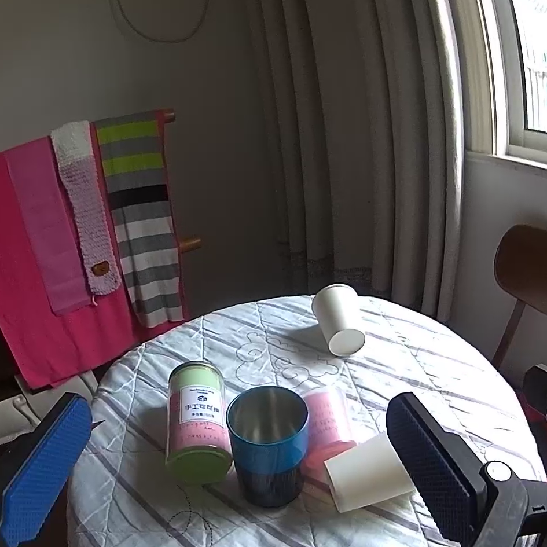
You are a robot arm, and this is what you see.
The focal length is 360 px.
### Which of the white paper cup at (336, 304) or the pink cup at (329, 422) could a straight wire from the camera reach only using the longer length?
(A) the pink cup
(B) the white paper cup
(B)

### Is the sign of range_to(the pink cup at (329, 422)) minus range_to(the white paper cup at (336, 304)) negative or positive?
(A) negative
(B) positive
(A)

